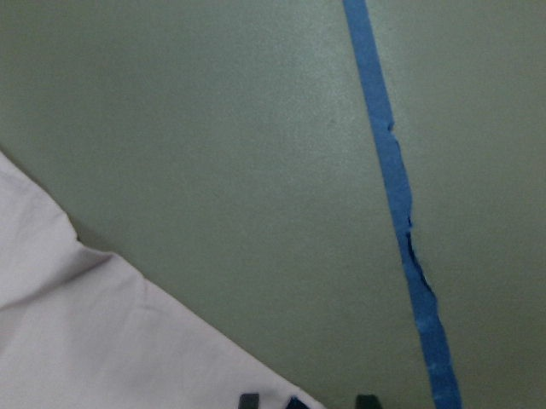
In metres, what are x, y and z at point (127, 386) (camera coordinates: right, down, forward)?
(-0.059, 0.074, 0.159)

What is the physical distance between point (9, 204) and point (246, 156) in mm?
110

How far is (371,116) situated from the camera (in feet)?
0.563

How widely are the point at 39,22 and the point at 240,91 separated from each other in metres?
0.110

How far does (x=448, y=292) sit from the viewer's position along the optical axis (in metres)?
0.156

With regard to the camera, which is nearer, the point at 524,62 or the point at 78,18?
the point at 524,62

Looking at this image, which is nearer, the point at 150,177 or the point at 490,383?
the point at 490,383

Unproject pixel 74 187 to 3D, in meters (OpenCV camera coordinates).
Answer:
(-0.090, -0.007, 0.178)

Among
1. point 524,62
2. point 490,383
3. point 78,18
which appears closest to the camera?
point 490,383

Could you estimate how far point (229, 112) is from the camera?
17.8cm

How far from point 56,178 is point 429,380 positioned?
7.06 inches

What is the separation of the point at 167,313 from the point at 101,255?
3.9cm

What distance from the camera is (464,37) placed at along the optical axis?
0.175 m

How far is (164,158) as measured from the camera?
177mm

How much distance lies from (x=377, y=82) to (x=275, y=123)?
48mm

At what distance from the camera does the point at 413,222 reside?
0.162m

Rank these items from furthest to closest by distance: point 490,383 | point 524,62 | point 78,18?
point 78,18 > point 524,62 > point 490,383

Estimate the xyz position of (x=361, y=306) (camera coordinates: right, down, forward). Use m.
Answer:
(0.035, 0.041, 0.158)

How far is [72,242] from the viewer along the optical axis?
172mm

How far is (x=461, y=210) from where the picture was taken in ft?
0.529

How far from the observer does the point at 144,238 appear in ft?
0.560

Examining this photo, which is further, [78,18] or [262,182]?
[78,18]

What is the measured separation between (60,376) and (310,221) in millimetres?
122
